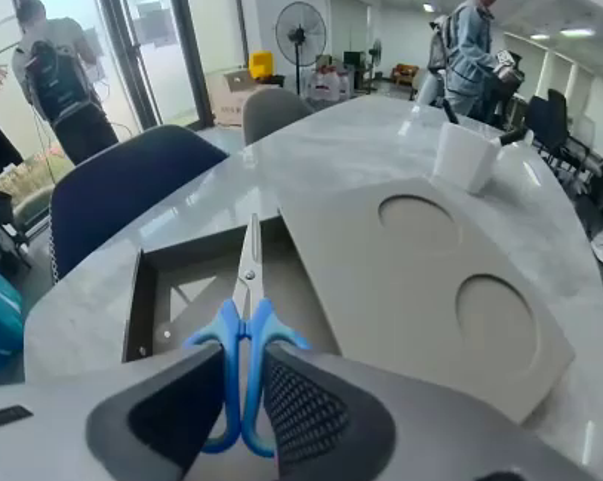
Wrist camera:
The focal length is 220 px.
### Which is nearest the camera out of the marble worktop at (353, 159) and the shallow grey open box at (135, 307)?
The shallow grey open box

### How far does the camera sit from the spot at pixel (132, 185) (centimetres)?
29.2 centimetres

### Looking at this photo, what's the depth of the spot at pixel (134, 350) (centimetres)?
12.4 centimetres

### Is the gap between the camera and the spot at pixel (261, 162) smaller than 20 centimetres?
No

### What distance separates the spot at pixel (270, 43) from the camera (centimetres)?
243.8 centimetres

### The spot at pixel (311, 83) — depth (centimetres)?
322.3 centimetres

